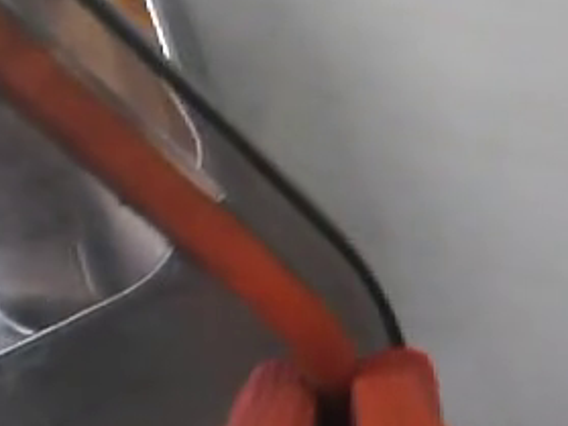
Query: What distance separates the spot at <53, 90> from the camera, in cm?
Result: Close to 8.8 centimeters.
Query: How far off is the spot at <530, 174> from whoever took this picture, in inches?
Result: Looks like 12.4 inches.
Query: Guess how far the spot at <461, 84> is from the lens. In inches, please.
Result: It's 13.0 inches away.
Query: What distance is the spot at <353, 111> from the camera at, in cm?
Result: I'd estimate 34.1 centimeters.
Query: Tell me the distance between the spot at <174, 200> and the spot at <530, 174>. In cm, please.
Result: ~23.9 centimeters
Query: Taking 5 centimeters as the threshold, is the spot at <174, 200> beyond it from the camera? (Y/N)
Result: Y
